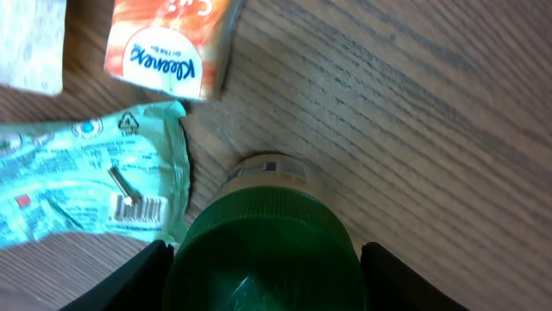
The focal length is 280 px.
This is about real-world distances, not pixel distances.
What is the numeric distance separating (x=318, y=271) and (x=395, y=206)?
0.369 ft

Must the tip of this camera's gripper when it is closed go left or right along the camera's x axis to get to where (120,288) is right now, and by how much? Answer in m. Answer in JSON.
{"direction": "left", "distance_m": 0.034}

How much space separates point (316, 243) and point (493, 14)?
0.548ft

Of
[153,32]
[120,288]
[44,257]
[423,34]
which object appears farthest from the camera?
[44,257]

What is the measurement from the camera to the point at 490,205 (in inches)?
6.88

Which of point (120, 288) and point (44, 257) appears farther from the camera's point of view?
point (44, 257)

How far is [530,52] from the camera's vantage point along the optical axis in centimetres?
15.7

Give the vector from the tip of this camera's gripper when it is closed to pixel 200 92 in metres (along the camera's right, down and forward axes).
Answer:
(-0.033, -0.063, 0.034)

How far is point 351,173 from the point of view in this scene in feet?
0.552

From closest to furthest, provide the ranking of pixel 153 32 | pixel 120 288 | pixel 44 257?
pixel 120 288, pixel 153 32, pixel 44 257

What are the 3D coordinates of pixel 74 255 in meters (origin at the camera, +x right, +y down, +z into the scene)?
(-0.126, 0.064, 0.175)

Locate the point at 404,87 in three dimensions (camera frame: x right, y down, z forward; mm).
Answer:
(75, -38, 159)

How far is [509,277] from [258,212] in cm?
20.5

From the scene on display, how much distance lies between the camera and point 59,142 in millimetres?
126

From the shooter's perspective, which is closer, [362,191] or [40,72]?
[40,72]

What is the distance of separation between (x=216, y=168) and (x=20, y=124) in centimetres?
9.6

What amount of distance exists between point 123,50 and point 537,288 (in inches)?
11.29

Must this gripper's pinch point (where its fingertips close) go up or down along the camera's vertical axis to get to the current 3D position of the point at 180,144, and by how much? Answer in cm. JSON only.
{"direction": "up", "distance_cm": 4.0}

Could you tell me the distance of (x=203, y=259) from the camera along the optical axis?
0.078 m

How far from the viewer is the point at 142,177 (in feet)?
0.466

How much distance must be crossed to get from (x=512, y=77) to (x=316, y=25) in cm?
11.7

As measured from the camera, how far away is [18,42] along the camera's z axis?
5.26 inches

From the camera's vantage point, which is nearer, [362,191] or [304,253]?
[304,253]

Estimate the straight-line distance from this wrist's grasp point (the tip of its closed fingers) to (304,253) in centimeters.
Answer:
1.9

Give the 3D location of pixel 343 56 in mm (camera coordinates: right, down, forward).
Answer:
(39, -54, 155)

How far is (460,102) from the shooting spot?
0.162 m

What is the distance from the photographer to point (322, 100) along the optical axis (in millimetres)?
160
